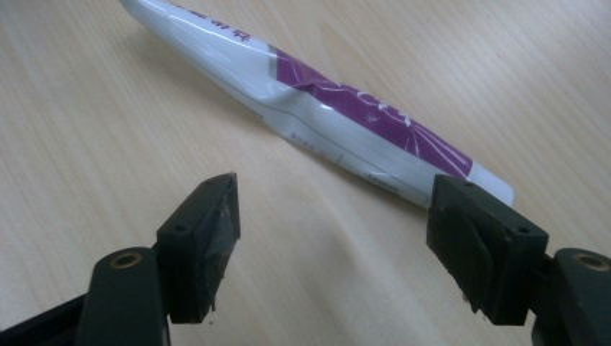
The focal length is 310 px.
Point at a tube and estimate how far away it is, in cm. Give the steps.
Pixel: (323, 114)
Endpoints: (295, 141), (327, 80)
Size in the image = √((327 − 295)² + (141 − 80)²) = 69 px
Physical size ≈ 3.3 cm
Distance = focal length × physical size ÷ size in the image = 310 × 3.3 ÷ 69 = 14.8 cm
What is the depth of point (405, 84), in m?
0.185
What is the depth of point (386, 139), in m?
0.144
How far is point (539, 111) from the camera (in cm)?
19.7
